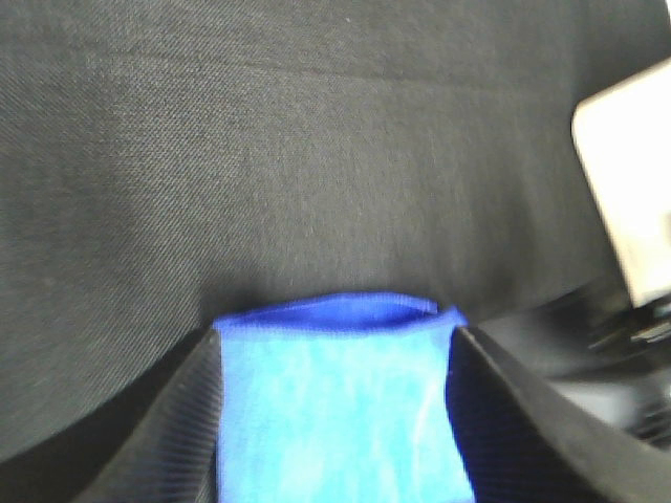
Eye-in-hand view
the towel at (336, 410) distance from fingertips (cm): 18.4
